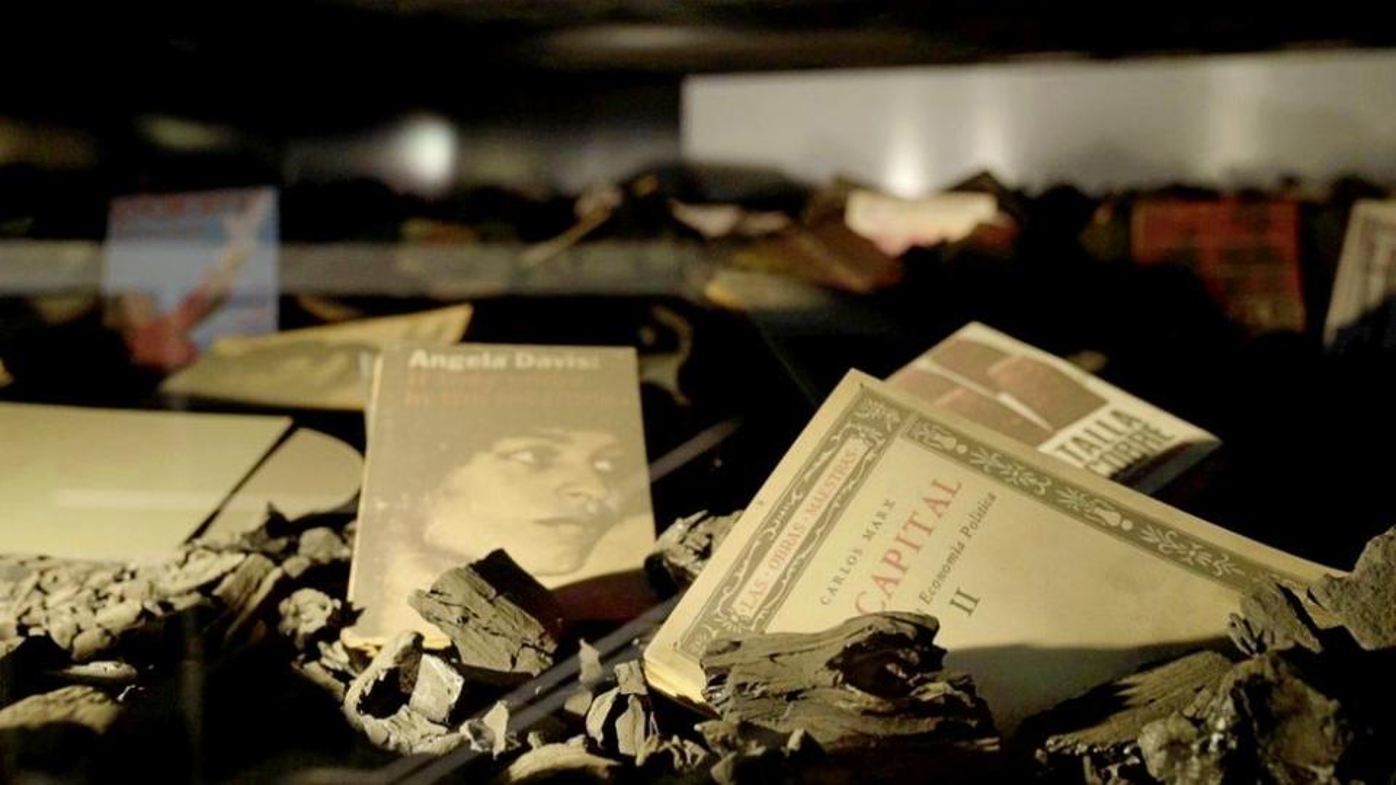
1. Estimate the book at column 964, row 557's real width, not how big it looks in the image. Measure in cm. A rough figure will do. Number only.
12
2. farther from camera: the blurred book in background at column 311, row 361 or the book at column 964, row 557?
blurred book in background
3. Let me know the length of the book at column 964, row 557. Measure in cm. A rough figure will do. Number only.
23
